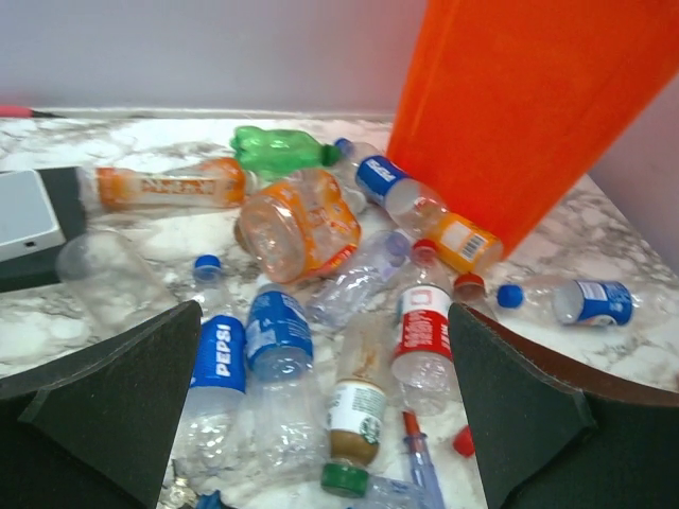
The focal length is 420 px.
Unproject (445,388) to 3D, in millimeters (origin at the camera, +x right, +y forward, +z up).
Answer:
(97, 394, -122)

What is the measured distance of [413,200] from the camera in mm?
520

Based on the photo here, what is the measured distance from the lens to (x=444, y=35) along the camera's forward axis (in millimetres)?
456

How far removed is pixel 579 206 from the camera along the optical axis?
2.383ft

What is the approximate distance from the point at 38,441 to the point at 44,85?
0.70 metres

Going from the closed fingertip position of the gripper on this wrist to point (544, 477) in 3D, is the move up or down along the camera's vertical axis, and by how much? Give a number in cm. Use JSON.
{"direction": "down", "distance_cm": 2.4}

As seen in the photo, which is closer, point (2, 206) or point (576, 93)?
point (576, 93)

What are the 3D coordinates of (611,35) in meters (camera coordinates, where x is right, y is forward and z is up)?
(0.234, 0.358, 0.195)

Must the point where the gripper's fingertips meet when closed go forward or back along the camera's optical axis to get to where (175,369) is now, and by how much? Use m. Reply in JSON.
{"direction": "back", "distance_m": 0.023}

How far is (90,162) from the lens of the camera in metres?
0.56

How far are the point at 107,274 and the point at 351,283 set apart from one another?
270 millimetres

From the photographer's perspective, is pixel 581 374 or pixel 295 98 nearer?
pixel 581 374

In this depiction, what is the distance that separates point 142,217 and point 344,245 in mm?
254

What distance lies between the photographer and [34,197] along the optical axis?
44.4 cm

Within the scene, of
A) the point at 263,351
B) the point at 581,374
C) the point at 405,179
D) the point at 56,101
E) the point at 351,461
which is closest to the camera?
the point at 581,374

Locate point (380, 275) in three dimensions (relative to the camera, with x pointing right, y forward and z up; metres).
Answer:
(0.044, 0.493, -0.018)

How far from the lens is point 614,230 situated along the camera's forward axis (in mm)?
704

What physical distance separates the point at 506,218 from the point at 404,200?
5.29 inches

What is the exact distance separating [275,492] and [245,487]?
0.087 ft

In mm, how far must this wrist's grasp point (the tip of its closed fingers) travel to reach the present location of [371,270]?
344

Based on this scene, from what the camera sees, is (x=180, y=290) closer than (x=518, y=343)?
No

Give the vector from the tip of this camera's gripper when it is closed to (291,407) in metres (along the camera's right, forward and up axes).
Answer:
(-0.040, 0.226, -0.115)

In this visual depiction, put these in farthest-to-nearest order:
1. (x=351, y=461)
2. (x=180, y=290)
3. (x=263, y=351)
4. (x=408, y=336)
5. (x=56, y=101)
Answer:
(x=56, y=101)
(x=180, y=290)
(x=408, y=336)
(x=263, y=351)
(x=351, y=461)

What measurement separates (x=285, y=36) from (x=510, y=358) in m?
0.66

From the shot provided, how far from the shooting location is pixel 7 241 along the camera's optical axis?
40.8 cm

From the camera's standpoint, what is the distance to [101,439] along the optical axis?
8.7cm

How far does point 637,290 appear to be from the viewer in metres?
0.57
